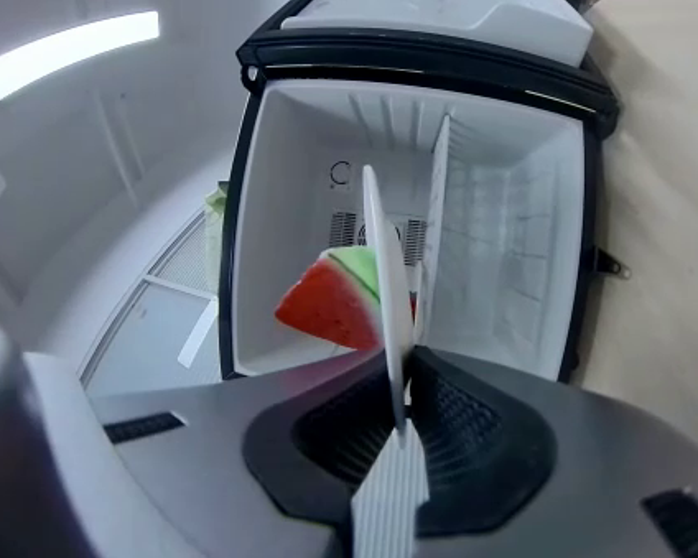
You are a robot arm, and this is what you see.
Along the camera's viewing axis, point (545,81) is 16 centimetres out.
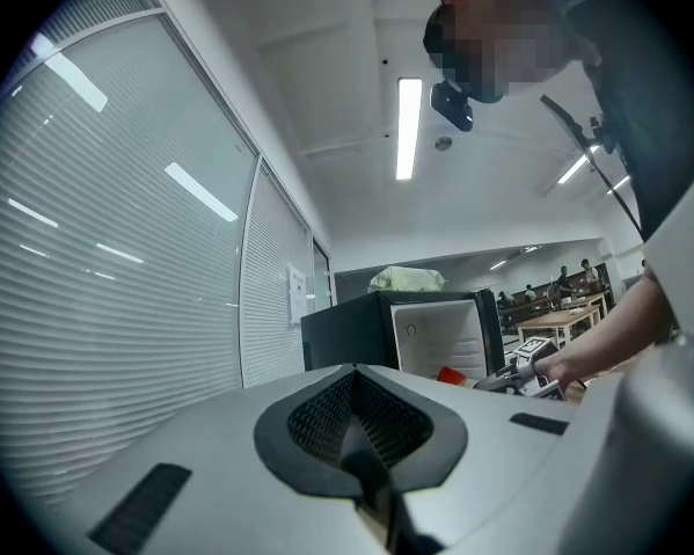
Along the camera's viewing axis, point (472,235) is 268 centimetres out.
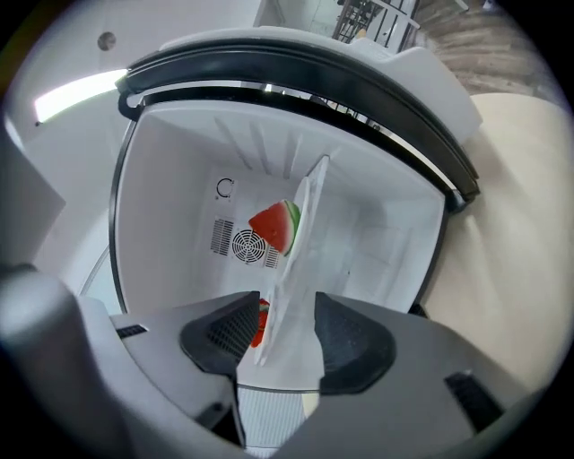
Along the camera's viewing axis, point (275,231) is 18 centimetres out.
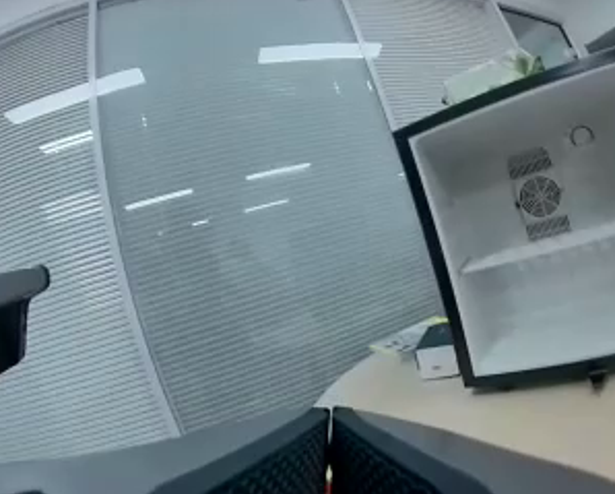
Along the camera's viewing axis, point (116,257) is 97 centimetres out.
